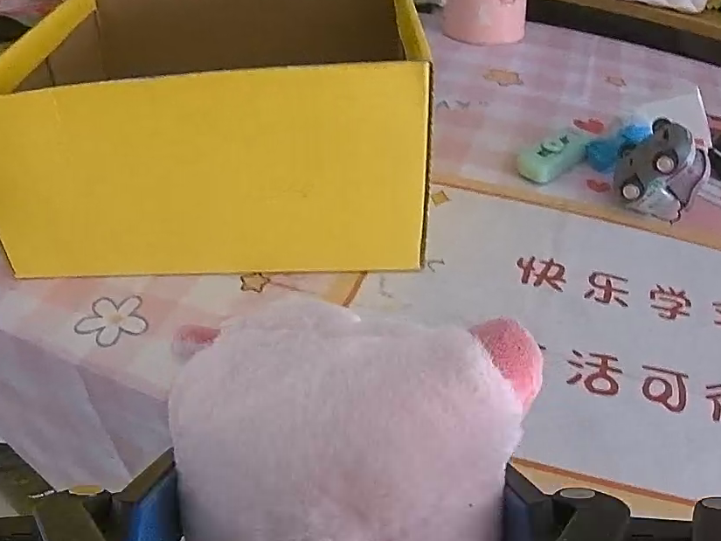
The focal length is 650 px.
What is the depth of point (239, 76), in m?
0.271
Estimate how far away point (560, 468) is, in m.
0.255
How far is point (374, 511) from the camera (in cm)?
10.3
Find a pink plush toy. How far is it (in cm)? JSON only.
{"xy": [340, 450], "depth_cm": 10.5}
